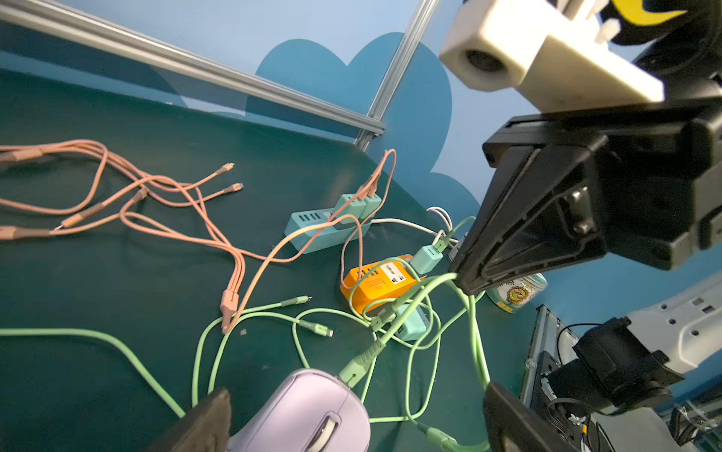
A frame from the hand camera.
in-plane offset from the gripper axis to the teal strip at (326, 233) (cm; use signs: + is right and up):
(-4, -6)
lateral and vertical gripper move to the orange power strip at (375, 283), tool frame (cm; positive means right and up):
(2, -10)
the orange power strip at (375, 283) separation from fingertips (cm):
22
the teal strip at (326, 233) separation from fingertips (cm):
26
